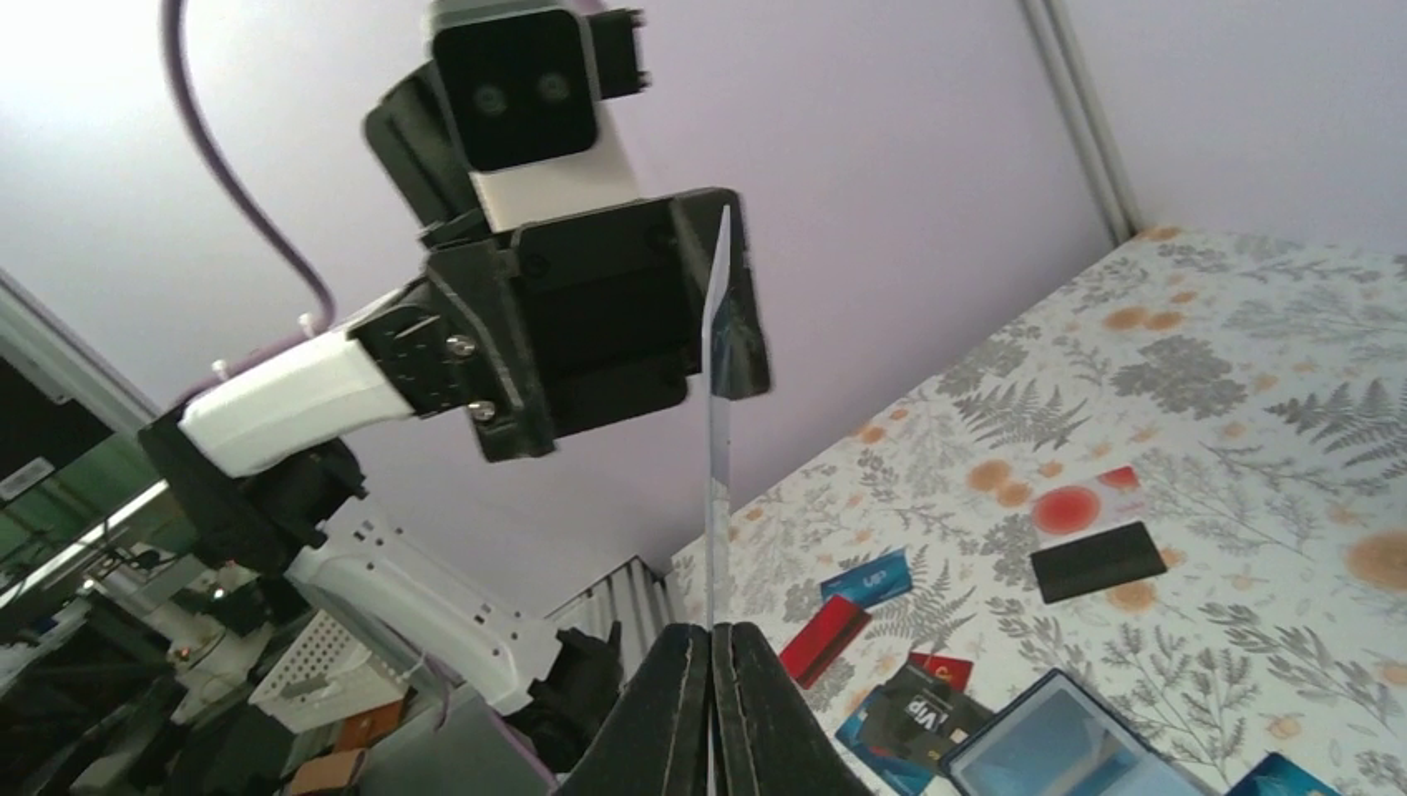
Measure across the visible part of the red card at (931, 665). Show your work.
True size ≈ 4.6 cm
Endpoints: (910, 658), (970, 678)
Size in pixels = √((970 - 910)² + (678 - 658)²) = 63 px
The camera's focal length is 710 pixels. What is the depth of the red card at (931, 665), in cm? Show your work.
Distance from the camera = focal length × true size / size in pixels = 710 × 4.6 / 63 = 51.8 cm
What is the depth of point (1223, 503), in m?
0.508
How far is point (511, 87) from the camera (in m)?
0.194
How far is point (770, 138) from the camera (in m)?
0.758
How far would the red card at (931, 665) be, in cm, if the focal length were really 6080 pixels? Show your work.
Distance from the camera = focal length × true size / size in pixels = 6080 × 4.6 / 63 = 443.9 cm
